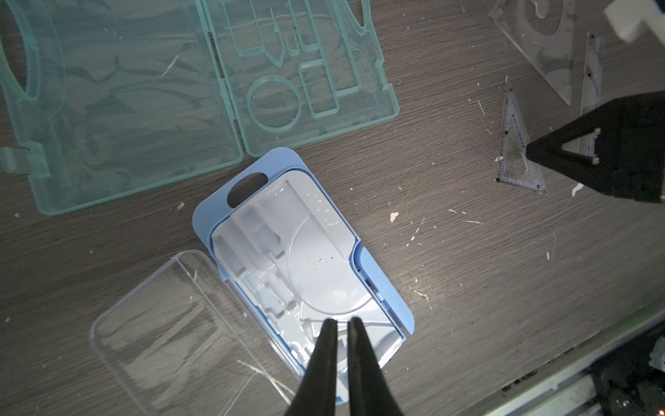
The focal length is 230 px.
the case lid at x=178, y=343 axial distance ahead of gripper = 5.9 cm.
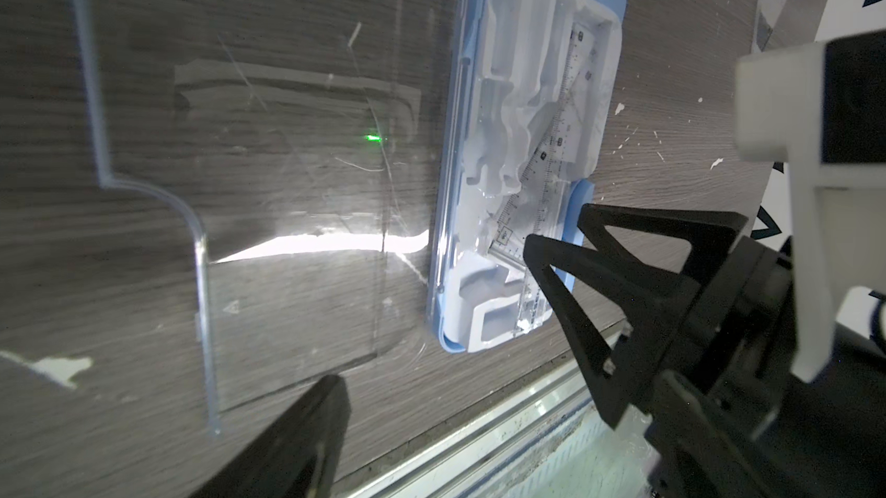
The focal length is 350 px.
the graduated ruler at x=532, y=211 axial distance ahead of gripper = 10.4 cm.
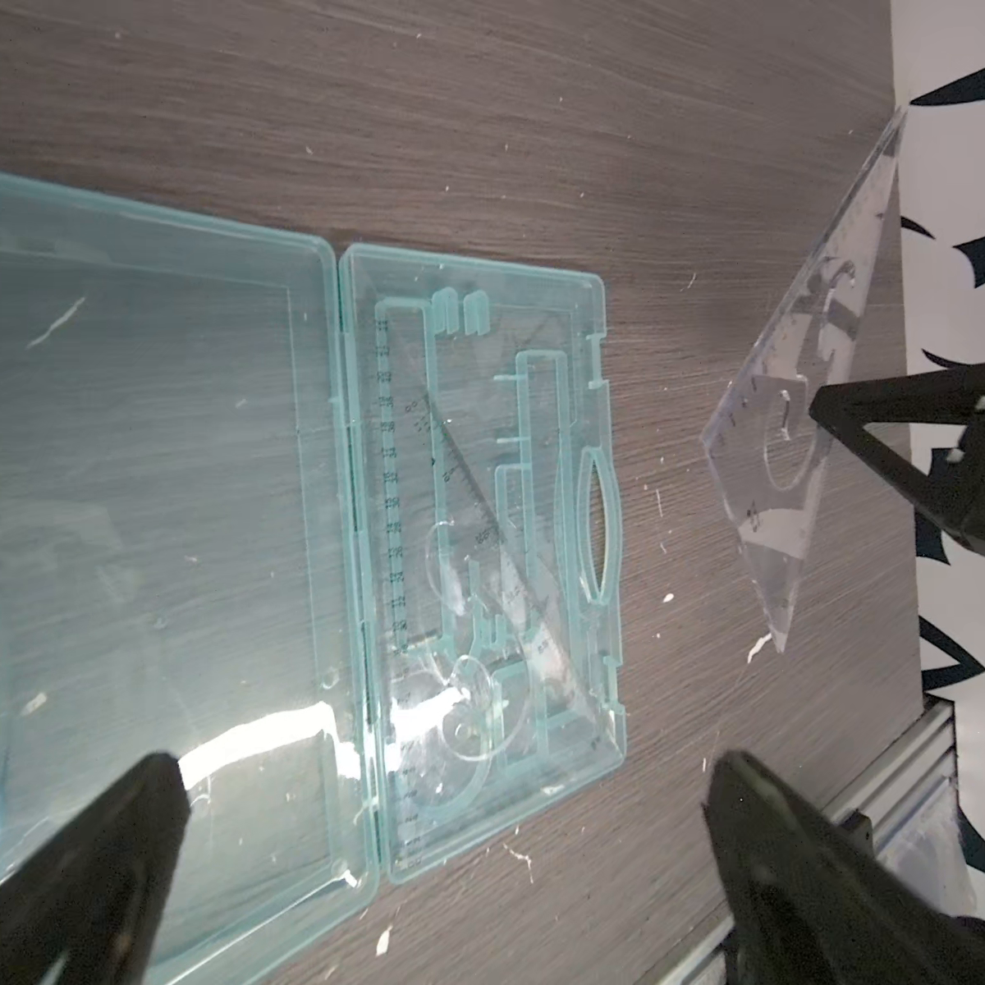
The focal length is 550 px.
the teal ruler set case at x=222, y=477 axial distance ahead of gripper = 12.3 cm.
